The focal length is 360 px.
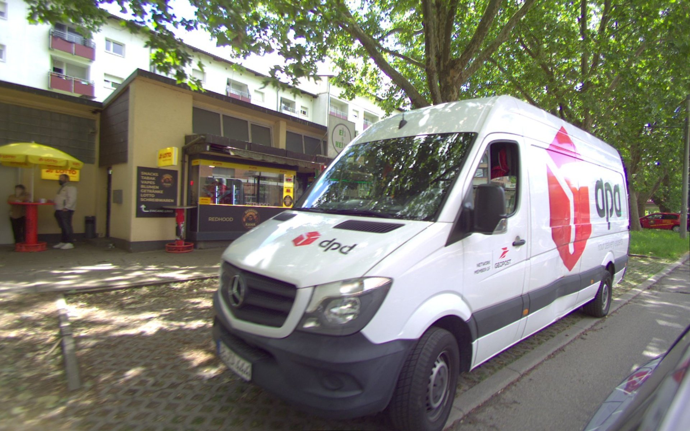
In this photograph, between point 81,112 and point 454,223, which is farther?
point 81,112

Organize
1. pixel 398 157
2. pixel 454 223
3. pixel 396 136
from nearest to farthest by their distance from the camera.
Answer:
pixel 454 223 < pixel 396 136 < pixel 398 157

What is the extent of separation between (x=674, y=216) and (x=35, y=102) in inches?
1542

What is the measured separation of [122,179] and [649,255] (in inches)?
648

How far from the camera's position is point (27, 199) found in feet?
27.9

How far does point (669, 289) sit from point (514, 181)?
20.9 ft

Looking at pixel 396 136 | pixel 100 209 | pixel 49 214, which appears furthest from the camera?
pixel 100 209

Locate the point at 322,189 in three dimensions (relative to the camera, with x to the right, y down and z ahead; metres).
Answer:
(-0.20, -0.22, 3.85)

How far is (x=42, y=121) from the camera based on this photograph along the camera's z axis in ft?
31.0

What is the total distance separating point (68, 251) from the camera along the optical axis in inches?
328

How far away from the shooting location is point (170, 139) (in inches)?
364

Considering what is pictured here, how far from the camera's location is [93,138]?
34.0ft

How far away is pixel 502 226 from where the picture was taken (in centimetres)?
286

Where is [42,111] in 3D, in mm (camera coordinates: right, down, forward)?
(-7909, -2560, 9469)

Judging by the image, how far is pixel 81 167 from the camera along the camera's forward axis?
8.78 m

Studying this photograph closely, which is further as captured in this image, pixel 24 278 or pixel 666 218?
pixel 666 218

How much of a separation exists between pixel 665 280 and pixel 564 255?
244 inches

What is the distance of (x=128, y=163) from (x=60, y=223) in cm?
237

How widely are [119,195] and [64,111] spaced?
305 centimetres

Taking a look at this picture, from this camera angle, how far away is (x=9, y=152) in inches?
297

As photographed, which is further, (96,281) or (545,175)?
(96,281)

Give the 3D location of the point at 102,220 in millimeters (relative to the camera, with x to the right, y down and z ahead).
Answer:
(-6893, 247, 10364)

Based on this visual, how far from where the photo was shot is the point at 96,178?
10.2 metres
